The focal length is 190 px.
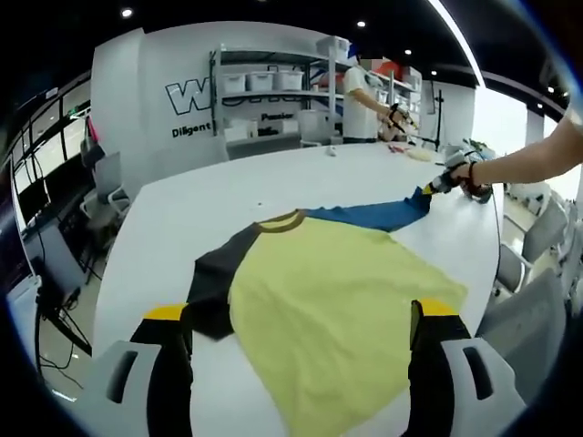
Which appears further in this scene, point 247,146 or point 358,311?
point 247,146

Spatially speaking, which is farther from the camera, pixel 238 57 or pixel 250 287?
pixel 238 57

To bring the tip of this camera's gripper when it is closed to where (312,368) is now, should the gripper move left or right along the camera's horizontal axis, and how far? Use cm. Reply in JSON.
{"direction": "right", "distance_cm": 2.3}

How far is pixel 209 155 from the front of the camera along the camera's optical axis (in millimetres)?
1036

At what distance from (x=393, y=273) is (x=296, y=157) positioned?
33.10 inches

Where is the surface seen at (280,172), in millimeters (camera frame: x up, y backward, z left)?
(189, -788, 66)

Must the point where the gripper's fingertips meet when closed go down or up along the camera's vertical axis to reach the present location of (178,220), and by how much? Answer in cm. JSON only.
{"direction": "up", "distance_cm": 4.3}

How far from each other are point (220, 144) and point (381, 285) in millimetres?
1131

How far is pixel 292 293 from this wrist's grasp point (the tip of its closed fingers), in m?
0.171

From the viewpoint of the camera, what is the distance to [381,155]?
3.623 feet

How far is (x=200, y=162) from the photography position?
1019mm

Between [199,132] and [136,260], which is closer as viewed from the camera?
[136,260]

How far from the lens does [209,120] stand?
2.144 metres

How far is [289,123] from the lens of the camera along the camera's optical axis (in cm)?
224.6

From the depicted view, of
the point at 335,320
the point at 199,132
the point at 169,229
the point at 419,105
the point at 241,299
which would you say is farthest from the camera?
the point at 419,105

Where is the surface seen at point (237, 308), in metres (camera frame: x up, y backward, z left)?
(-0.131, -0.251, 0.086)

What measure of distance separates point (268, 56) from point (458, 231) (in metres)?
2.713

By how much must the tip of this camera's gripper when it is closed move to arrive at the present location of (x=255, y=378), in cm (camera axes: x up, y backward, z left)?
(-14.5, -4.6, 4.7)

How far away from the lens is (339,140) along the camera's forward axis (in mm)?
2047

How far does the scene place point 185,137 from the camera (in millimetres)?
2060

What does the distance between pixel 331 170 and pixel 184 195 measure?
0.603 metres

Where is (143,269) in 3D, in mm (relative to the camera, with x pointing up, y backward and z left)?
(-113, -313, 333)

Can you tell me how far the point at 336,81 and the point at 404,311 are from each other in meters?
3.242

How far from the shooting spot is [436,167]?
95.7cm

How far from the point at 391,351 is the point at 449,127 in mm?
3342

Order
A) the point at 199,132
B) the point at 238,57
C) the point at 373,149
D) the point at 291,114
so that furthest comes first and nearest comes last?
the point at 291,114 → the point at 199,132 → the point at 238,57 → the point at 373,149

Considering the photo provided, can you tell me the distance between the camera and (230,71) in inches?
76.54
